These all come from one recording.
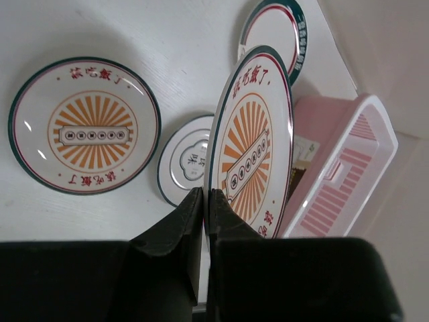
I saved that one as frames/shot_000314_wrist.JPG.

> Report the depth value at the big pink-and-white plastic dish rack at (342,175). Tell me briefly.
Approximately 722 millimeters.
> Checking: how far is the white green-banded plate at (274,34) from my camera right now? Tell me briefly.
Approximately 462 millimeters.
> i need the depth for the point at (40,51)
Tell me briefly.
Close to 279 millimeters.
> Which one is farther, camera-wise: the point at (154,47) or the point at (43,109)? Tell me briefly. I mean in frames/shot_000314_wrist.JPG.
The point at (154,47) sits farther back.
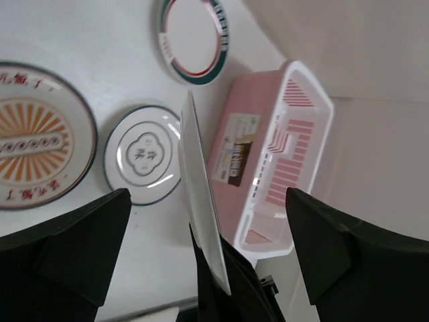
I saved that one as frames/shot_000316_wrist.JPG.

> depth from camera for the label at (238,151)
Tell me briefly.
Estimated at 537 millimeters.
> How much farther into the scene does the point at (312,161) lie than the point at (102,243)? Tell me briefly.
The gap is 609 millimeters.
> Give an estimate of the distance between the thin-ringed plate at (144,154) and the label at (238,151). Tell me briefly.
It comes to 187 millimeters.
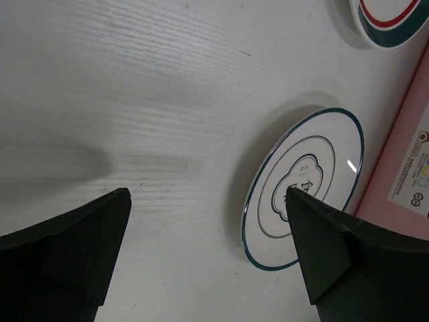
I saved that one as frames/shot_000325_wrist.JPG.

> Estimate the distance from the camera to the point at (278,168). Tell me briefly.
Close to 242 millimeters.
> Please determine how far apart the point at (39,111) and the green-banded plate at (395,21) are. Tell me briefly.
309 millimeters
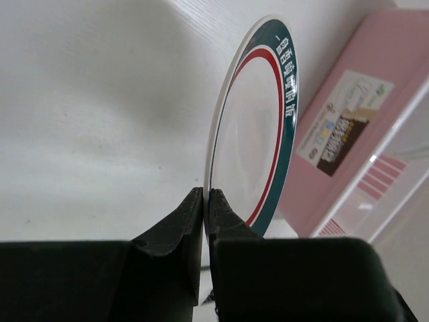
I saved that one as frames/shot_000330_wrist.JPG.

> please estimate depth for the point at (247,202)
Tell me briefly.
It's 210 millimeters away.
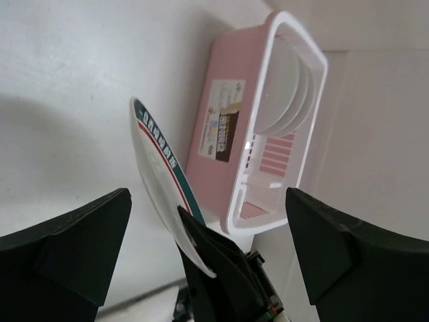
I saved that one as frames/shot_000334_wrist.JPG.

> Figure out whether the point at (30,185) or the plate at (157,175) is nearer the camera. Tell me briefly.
It's the plate at (157,175).
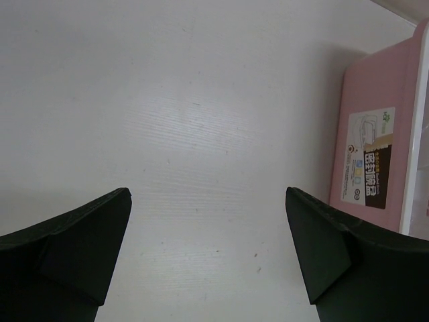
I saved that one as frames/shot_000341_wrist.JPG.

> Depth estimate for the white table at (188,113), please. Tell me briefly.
It's about 358 millimeters away.
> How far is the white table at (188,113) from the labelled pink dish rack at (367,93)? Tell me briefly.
approx 292 millimeters
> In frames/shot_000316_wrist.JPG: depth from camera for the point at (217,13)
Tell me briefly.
510 millimeters.
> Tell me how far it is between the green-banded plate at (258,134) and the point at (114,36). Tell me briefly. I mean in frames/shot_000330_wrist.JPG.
Roughly 168 millimeters in a straight line.
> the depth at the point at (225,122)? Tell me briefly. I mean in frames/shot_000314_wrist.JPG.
The depth is 159 millimeters.
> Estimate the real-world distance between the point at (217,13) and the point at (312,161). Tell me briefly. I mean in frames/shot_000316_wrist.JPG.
About 442 millimeters apart.
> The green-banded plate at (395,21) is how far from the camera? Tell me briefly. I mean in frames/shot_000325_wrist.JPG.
I'd say 251 millimeters.
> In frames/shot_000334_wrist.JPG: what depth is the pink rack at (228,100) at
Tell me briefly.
The pink rack at (228,100) sits about 480 millimeters away.
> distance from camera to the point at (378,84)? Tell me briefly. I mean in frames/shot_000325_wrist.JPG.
The camera is 294 millimeters from the point at (378,84).
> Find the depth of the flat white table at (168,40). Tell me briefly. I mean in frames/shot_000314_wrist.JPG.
Looks like 358 millimeters.
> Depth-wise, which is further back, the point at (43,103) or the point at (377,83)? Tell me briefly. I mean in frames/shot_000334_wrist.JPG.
I think the point at (377,83).
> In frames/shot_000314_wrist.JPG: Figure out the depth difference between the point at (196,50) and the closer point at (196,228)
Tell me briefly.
287 millimeters behind.
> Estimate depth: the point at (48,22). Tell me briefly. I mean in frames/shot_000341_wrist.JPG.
The point at (48,22) sits about 284 millimeters away.
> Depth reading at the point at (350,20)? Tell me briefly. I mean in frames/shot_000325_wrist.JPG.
About 227 millimeters from the camera.
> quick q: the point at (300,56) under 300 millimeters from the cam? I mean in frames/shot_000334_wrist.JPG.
nope
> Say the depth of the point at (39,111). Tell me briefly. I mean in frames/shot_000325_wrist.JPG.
Its depth is about 126 millimeters.
